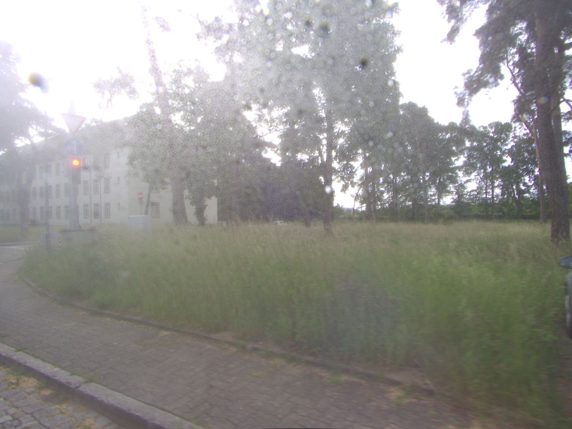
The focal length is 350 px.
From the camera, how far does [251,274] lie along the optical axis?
495 centimetres

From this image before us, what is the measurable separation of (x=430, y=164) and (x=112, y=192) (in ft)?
144

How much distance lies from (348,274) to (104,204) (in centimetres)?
5595

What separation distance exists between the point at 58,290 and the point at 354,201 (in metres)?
46.7

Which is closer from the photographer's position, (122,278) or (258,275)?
(258,275)

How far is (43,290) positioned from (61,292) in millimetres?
816

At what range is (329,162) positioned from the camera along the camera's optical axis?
802 inches

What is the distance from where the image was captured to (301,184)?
819 inches

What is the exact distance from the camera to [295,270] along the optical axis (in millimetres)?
4653

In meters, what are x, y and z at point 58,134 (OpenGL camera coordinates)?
(-18.25, 6.16, -29.15)

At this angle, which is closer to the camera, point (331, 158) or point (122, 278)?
point (122, 278)

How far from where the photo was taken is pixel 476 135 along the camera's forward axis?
24.7 feet

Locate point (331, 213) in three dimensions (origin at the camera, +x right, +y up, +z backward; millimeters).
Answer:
(2700, 68, -20345)

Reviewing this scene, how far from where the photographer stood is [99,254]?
7.11m

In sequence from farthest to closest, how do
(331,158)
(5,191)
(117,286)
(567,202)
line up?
(5,191) → (331,158) → (567,202) → (117,286)

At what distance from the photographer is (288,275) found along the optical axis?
5.03 m

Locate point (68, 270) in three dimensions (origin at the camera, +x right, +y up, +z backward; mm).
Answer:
(-4472, -1105, -7435)

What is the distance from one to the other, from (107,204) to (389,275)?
56179mm

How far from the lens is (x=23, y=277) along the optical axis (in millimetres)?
9101

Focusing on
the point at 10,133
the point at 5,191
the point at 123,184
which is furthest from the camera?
the point at 5,191

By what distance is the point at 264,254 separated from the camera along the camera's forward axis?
16.3ft

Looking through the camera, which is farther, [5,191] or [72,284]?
[5,191]

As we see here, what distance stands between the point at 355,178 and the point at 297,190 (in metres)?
3.69
